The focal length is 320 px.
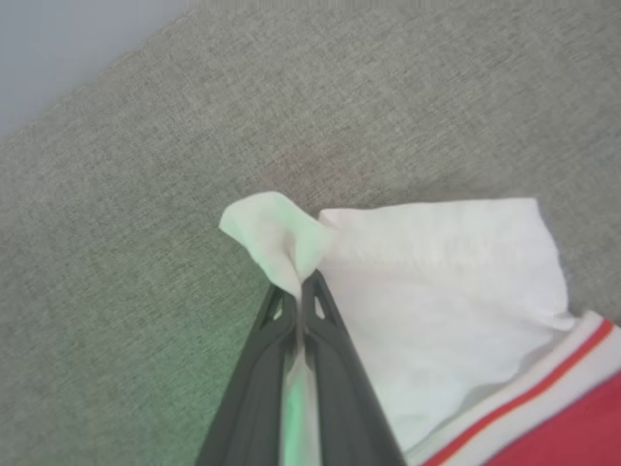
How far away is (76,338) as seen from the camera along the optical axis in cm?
10.8

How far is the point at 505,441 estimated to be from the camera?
3.86 inches

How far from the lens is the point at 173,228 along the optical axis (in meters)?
0.10

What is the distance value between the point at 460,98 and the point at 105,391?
0.16 metres

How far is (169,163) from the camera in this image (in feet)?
0.34

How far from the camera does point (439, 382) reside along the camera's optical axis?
3.97 inches

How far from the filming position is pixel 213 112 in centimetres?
10.3

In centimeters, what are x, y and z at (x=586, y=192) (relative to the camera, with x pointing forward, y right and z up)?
(9.8, 8.8, 1.3)

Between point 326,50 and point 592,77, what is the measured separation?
0.285 feet

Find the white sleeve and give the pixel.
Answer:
[440, 272]

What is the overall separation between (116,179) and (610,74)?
0.556 ft

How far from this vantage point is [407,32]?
0.329 feet

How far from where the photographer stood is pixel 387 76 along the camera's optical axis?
0.10m

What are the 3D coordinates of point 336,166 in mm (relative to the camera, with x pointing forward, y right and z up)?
(101, 8, 22)

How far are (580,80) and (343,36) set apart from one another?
7.8cm
